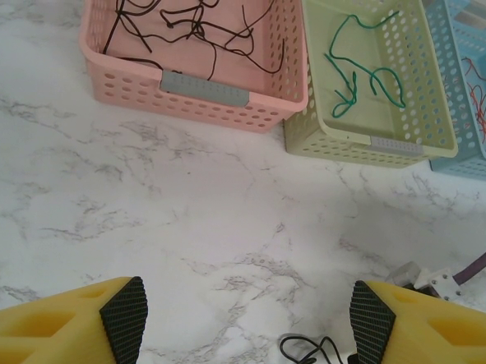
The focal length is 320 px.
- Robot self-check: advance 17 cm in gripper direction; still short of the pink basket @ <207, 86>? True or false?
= true
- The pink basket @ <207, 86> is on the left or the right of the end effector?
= left
